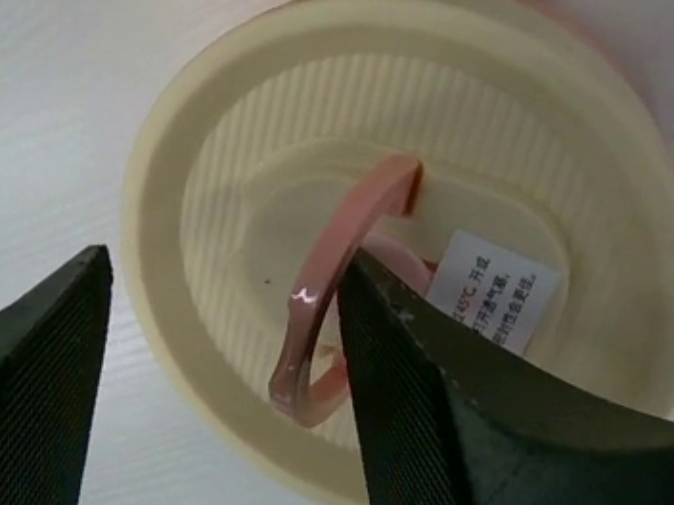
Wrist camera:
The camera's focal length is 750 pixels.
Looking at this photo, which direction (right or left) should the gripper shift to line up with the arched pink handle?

right

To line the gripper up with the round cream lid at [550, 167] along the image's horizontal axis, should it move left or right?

right

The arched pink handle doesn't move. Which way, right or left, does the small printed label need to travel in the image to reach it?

left

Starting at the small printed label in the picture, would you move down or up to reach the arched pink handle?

up

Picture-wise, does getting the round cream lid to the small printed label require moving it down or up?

down

